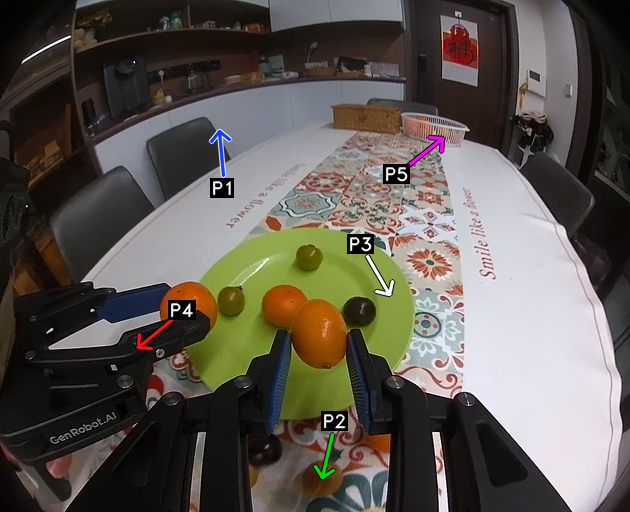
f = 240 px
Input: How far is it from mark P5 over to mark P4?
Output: Approximately 0.921 meters.
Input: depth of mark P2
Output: Approximately 0.112 meters.
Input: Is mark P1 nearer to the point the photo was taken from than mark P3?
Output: No.
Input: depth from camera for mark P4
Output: Approximately 0.083 meters.
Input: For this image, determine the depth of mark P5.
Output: Approximately 0.670 meters.
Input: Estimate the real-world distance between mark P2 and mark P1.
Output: Approximately 1.428 meters.
